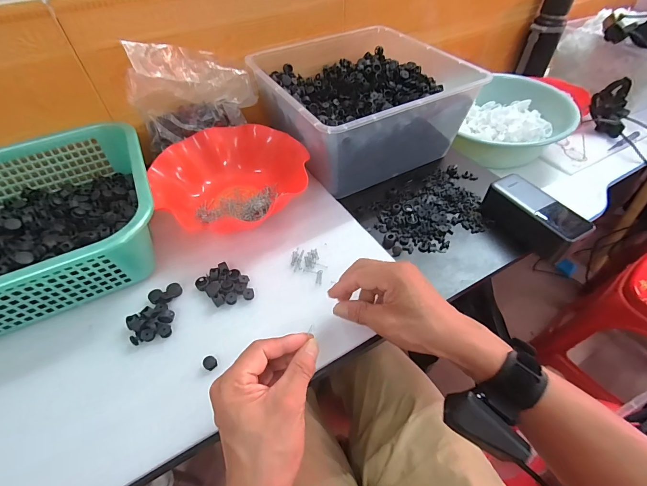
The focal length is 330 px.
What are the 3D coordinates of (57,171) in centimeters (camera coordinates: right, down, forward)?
(-42.1, -11.4, 51.5)

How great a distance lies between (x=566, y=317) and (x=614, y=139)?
0.54 m

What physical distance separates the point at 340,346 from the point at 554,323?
1006mm

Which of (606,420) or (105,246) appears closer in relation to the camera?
(606,420)

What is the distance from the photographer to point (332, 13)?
607mm

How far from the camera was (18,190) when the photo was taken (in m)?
0.50

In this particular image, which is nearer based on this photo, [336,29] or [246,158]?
[246,158]

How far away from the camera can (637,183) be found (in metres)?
1.17

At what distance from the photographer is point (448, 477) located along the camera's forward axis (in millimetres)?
406

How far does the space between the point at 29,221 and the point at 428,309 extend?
19.55 inches

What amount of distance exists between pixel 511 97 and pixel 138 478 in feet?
3.21

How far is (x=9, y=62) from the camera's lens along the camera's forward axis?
0.45m

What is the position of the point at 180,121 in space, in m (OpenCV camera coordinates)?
(-0.226, -0.192, 0.513)

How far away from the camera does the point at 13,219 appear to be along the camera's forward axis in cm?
41.4

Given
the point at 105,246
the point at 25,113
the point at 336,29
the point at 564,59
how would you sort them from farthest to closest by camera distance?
the point at 564,59
the point at 336,29
the point at 25,113
the point at 105,246

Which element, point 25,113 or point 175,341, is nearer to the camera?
point 175,341

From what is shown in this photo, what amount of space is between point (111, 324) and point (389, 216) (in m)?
0.39

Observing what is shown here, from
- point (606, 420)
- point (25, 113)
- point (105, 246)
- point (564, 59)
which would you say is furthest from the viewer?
point (564, 59)

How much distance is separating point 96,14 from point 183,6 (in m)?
0.13

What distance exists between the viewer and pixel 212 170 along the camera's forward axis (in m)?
0.54

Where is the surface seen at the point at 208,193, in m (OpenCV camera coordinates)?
(-0.184, -0.080, 0.521)

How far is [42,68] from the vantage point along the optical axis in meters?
0.46

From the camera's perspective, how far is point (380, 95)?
22.59 inches
